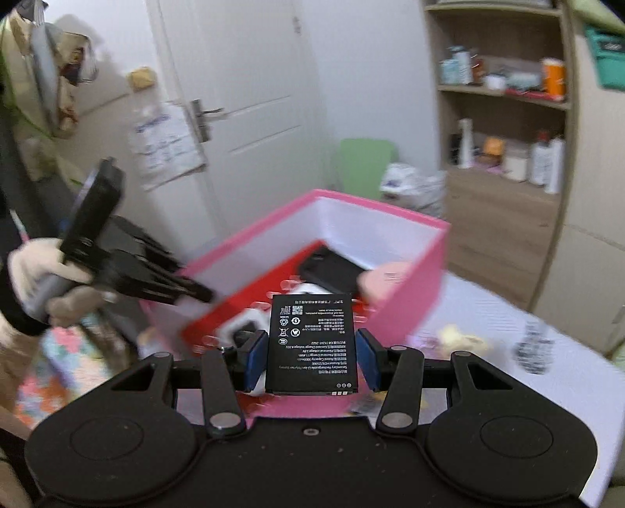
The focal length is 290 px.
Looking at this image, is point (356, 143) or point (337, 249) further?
point (356, 143)

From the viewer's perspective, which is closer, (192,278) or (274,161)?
(192,278)

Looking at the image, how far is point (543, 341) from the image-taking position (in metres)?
0.264

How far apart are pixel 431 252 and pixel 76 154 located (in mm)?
1273

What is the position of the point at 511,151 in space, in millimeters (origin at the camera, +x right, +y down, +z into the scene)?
(677, -398, 743)

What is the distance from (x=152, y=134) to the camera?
1013 millimetres

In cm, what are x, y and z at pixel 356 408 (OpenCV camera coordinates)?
(4.6, 13.6, 26.3)

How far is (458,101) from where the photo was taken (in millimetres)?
886

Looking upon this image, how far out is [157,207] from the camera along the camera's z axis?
115.8 centimetres

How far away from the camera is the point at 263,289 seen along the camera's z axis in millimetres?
390

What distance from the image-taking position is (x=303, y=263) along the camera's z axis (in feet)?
1.323

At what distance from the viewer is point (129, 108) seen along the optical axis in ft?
2.937

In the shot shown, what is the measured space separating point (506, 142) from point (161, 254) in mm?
1162

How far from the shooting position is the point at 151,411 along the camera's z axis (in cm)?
5.5

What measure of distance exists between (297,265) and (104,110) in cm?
112.0

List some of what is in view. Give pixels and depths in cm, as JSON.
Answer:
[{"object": "black battery", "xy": [311, 344], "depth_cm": 13.0}]

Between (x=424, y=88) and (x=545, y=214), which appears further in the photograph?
(x=424, y=88)

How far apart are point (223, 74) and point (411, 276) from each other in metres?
1.343
